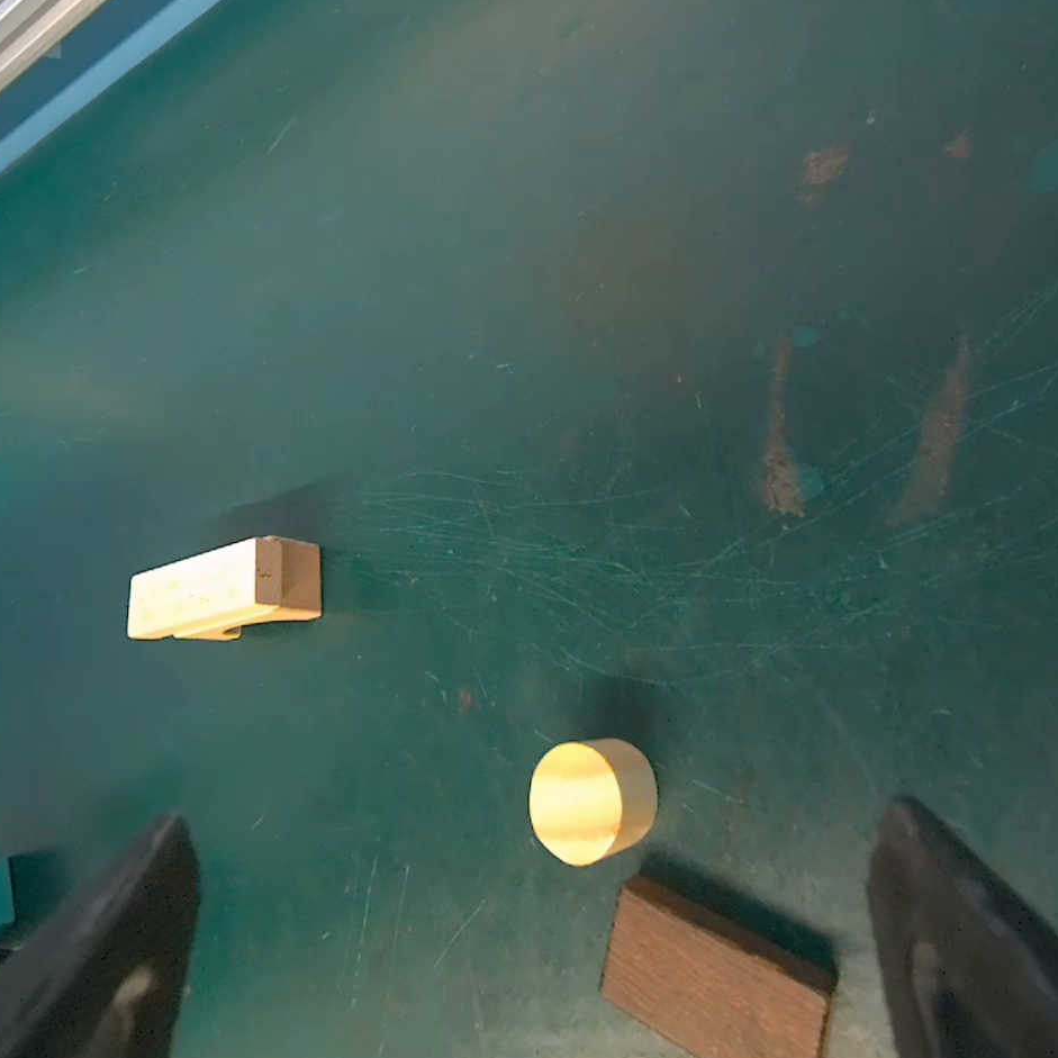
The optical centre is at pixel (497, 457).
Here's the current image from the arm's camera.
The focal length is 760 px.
With the camera at the origin and axes x right, y down, z forward, what are the coordinates of the short tan wooden cylinder in centimetres? -> [2.3, 10.2, 22.1]
